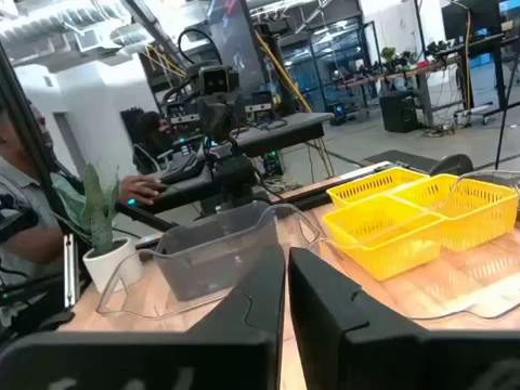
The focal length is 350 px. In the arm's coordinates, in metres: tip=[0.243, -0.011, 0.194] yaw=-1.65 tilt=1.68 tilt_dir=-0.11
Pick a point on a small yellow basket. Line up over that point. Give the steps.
Small yellow basket: pixel (476, 216)
Going straight down, the gripper lands: below the image
Offset right in the image: about 0.233 m
Offset up in the image: about 0.321 m
Image right, in the arm's axes = (cos(yaw), sin(yaw)) = (cos(-1.65), sin(-1.65)) = (-0.079, -0.997)
Image up, in the arm's axes = (-sin(yaw), cos(yaw)) = (0.997, -0.079)
Move = offset right * image right + offset up * image up = 0.233 * (-0.079, -0.997) + 0.321 * (0.997, -0.079) = (0.302, -0.258) m
New position = tip + move = (0.243, -0.011) + (0.302, -0.258) = (0.545, -0.269) m
Length of the move = sqrt(0.302^2 + (-0.258)^2) = 0.397 m
Lined up before moving (within 0.02 m)? 0.397 >= 0.02, so no
